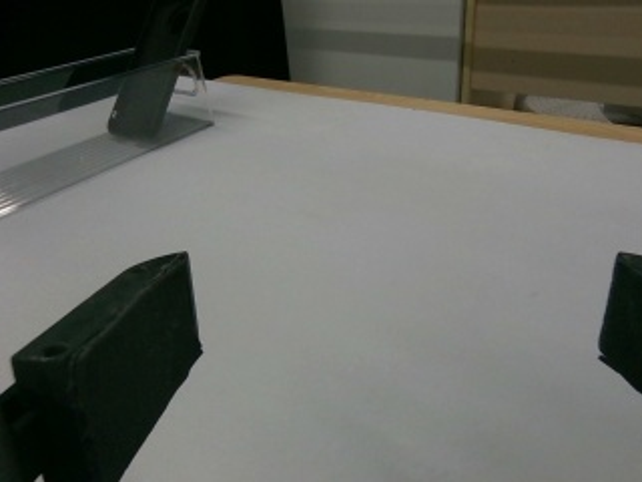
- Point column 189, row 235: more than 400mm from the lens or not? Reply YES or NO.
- NO
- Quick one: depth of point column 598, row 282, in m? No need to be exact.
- 0.21m
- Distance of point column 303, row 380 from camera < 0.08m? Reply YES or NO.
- NO
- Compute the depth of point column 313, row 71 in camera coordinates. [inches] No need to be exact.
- 71in
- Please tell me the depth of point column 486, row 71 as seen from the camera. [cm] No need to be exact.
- 140cm
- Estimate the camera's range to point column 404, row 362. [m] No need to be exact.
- 0.19m
